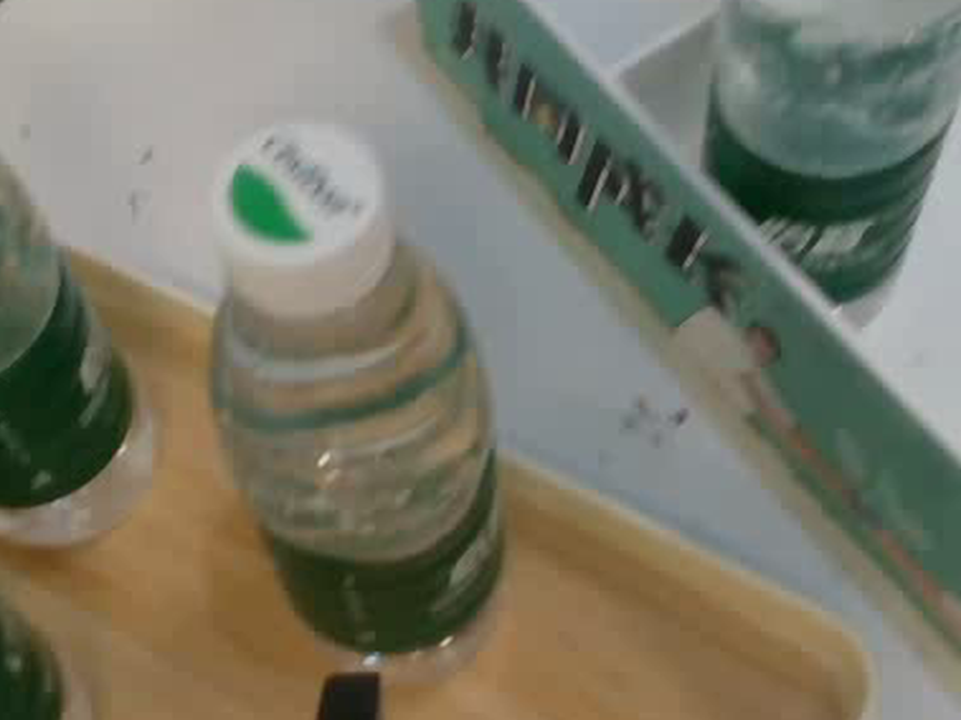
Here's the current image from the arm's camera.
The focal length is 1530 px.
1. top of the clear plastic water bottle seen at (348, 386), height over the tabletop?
approx. 0.194 m
